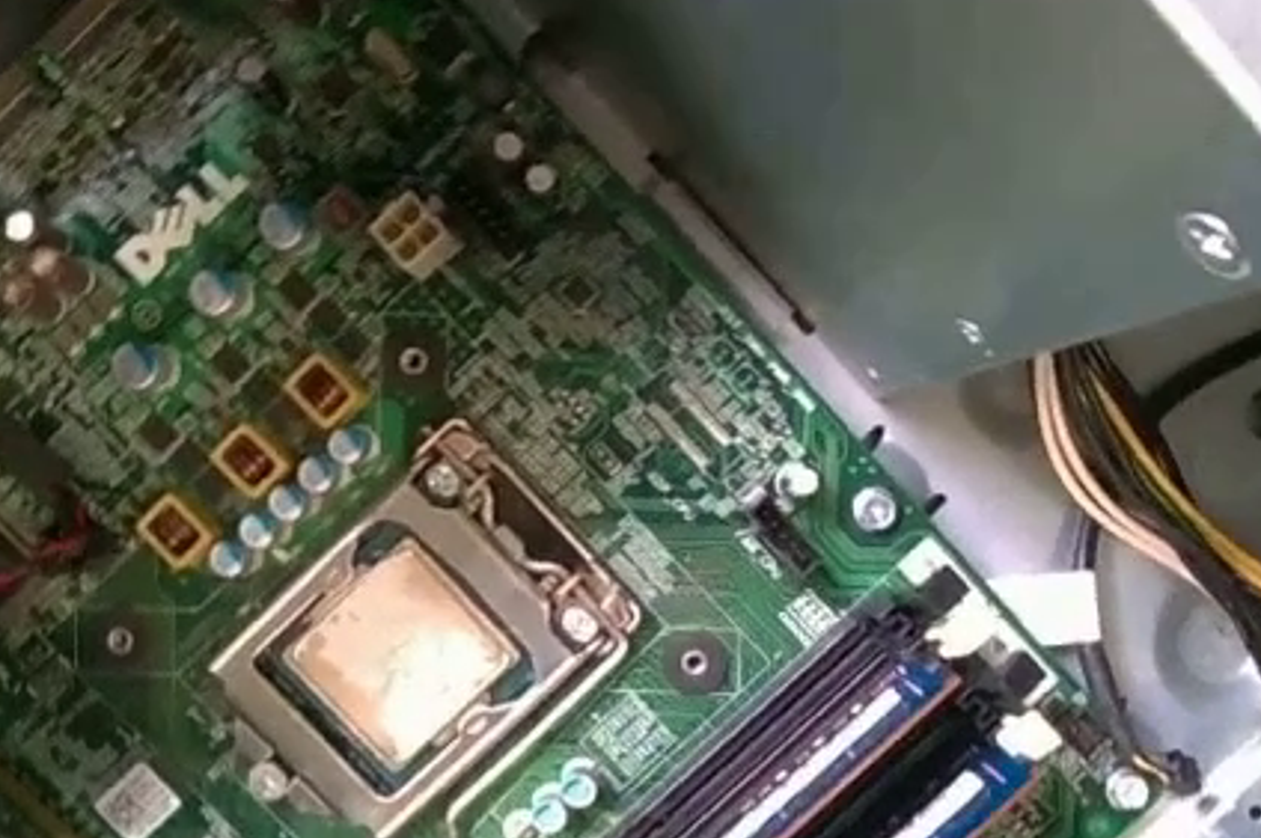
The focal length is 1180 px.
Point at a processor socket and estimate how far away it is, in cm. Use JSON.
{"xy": [456, 625], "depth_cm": 21.2}
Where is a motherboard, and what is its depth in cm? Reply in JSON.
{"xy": [322, 566], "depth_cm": 21.2}
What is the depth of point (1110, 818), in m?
0.225
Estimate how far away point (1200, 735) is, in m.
0.233
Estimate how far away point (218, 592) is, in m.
0.215
